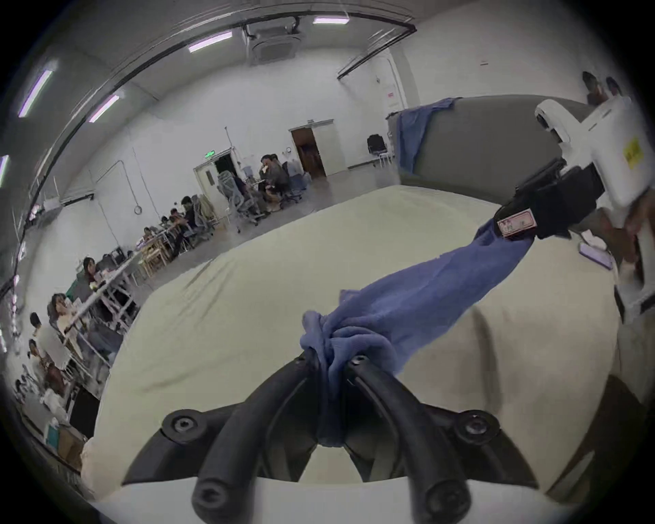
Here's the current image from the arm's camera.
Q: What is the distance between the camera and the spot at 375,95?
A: The spot at 375,95 sits about 5851 mm away.
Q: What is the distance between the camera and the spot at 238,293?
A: The spot at 238,293 sits about 657 mm away.
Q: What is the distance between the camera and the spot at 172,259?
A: The spot at 172,259 sits about 3874 mm away.
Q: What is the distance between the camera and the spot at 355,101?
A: The spot at 355,101 sits about 5809 mm away.
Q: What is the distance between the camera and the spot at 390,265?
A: The spot at 390,265 sits about 547 mm away.
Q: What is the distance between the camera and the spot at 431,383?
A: The spot at 431,383 sits about 247 mm away.
